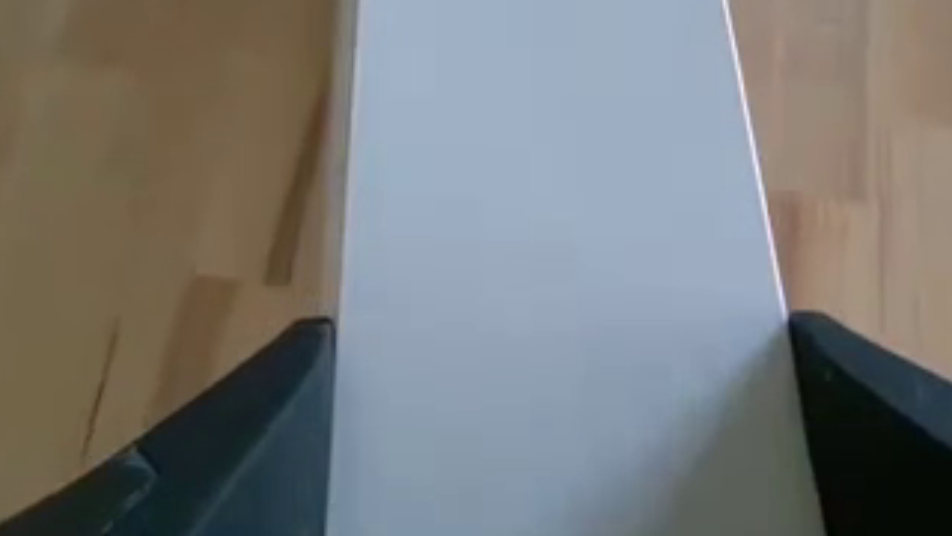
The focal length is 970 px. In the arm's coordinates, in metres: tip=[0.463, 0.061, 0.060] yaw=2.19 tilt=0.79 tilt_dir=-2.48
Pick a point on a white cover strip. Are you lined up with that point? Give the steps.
White cover strip: pixel (542, 114)
Where the gripper would land if it went straight down: (572, 370)
Gap right in the picture: about -0.002 m
Gap up in the picture: about 0.028 m
Picture right, in the arm's axes = (cos(yaw), sin(yaw)) = (cos(2.19), sin(2.19)) = (-0.580, 0.814)
Picture up, in the arm's axes = (-sin(yaw), cos(yaw)) = (-0.814, -0.580)
Move = gap right * picture right + gap up * picture up = -0.002 * (-0.580, 0.814) + 0.028 * (-0.814, -0.580) = (-0.022, -0.018) m
Goal = tip + move = (0.463, 0.061) + (-0.022, -0.018) = (0.441, 0.043) m
Distance to move = sqrt((-0.022)^2 + (-0.018)^2) = 0.028 m
Lined up (within 0.02 m)? 0.028 >= 0.02, so no
